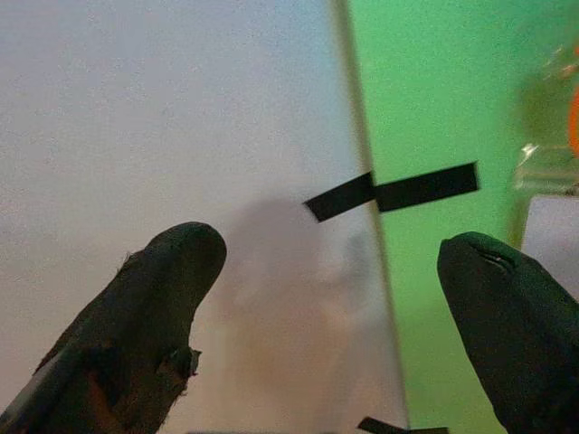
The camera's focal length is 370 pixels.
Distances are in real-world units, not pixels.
Please give distance of the spot at pixel (273, 177) from the spot at pixel (327, 255). Tell me briefly.
=> Roughly 61 mm.
Please give distance of the spot at pixel (327, 190) from the spot at pixel (156, 46). Tell me briefly.
=> Roughly 114 mm.
Please give distance of the spot at pixel (426, 24) from the spot at pixel (372, 211). Tell me briefly.
=> Roughly 99 mm.
whether the spot at pixel (156, 46) is farther from the viewer than the spot at pixel (488, 278)
=> yes
